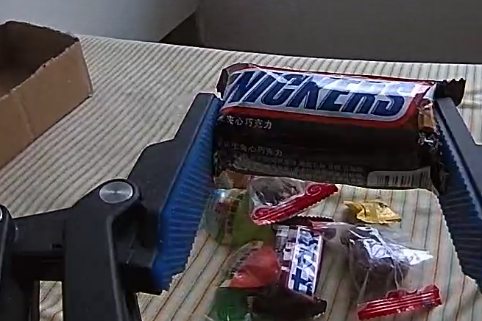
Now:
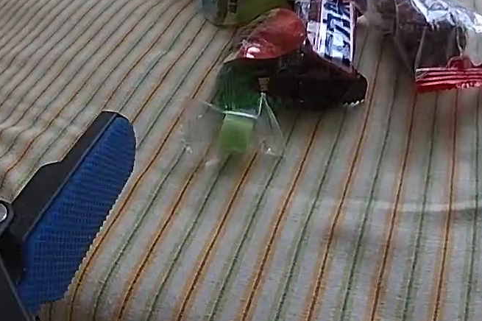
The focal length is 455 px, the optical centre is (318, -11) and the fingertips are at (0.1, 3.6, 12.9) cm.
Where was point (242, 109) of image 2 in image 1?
out of view
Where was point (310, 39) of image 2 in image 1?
[283, 275]
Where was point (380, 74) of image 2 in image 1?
[340, 291]
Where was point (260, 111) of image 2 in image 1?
out of view
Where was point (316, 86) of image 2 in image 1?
[287, 307]
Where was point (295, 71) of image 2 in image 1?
[272, 297]
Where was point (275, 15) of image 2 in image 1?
[259, 248]
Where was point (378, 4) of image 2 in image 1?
[342, 235]
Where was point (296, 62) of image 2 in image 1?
[272, 291]
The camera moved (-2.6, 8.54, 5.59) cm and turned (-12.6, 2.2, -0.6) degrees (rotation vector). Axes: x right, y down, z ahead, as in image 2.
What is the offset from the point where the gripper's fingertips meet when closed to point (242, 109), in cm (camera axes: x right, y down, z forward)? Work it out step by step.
Same point in image 1: out of view, so can't triangulate
Estimated depth ~ 17.0 cm
Right of the camera = (x - centre x) * depth / focal length = (242 - 318) * 17.0 / 455 = -2.8 cm
Down from the camera = (y - centre y) * depth / focal length = (109 - (-11)) * 17.0 / 455 = 4.5 cm
From the fingertips = (right, down, depth) - fingertips = (-2.8, 4.5, 17.0) - (0.1, 3.6, 12.9) = (-2.9, 0.9, 4.1) cm
If I closed now, would that point be between the fingertips? no
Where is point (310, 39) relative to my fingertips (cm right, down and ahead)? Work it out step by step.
Same point in image 1: (283, 275)
Lens distortion: too large to triangulate
Estimated depth ~ 18.3 cm
Right of the camera = (x - centre x) * depth / focal length = (310 - 318) * 18.3 / 455 = -0.3 cm
Down from the camera = (y - centre y) * depth / focal length = (39 - (-11)) * 18.3 / 455 = 2.0 cm
From the fingertips = (right, down, depth) - fingertips = (-0.3, 2.0, 18.3) - (0.1, 3.6, 12.9) = (-0.4, -1.6, 5.4) cm
If I closed now, would that point be between the fingertips? no
